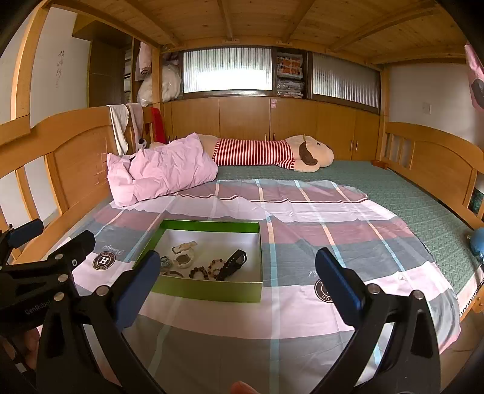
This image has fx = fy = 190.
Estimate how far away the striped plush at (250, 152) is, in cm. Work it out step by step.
Actual size ≈ 51.3 cm
Endpoints: (213, 151), (292, 155)
Apparent size = √((292 - 213)² + (155 - 151)²) = 79 px
Distance from the camera = focal length × actual size / apparent size = 190 × 51.3 / 79 = 123.4 cm
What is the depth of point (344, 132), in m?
1.326
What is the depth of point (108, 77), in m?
1.663
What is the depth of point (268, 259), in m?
0.465
